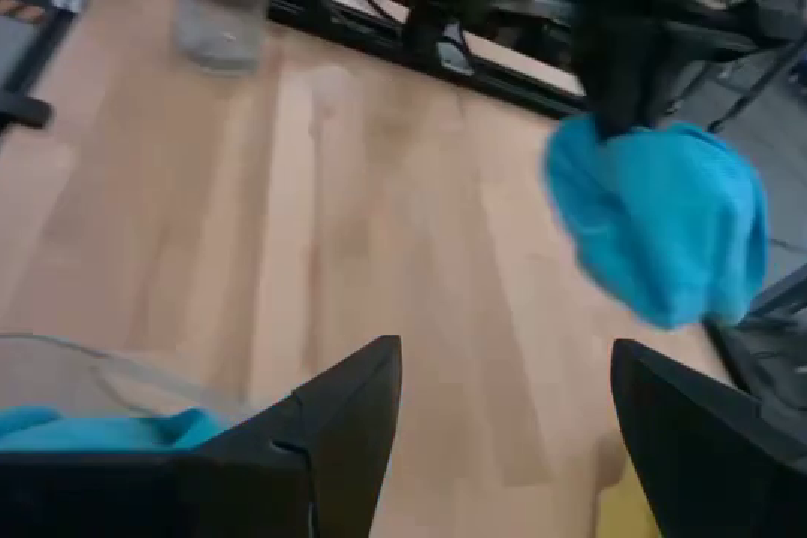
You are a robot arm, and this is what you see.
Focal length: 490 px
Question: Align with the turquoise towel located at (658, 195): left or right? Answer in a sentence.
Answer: To reach the turquoise towel located at (658, 195), the hand has to go right.

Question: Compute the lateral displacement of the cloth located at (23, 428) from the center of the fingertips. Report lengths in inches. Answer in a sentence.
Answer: Centering the tool tip on the cloth located at (23, 428) calls for a sideways translation of 8.1 inches left.

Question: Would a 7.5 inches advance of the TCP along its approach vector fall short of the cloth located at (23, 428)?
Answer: No.

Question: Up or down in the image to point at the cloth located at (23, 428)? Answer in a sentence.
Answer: In the gripper's camera frame, the direction toward the cloth located at (23, 428) is down.

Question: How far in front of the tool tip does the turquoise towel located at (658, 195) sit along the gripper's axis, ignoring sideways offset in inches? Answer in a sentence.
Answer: Along the tool axis, the turquoise towel located at (658, 195) sits beyond the tool tip by 6.0 inches.

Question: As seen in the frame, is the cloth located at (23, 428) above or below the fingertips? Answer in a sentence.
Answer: The cloth located at (23, 428) appears below the fingertips in the frame.

